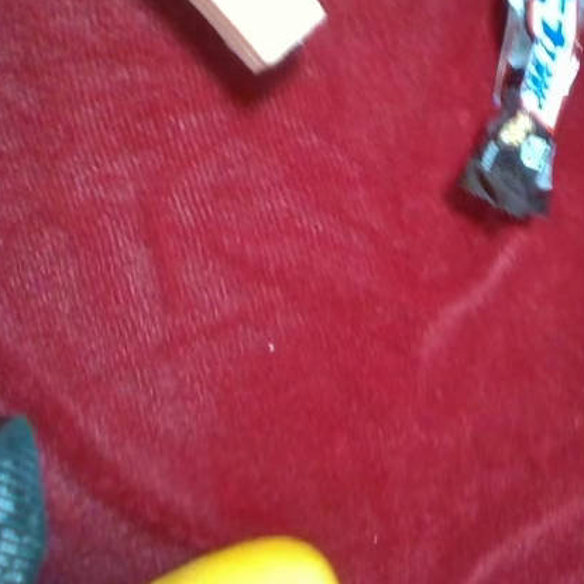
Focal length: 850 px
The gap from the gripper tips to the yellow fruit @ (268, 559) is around 19 cm.
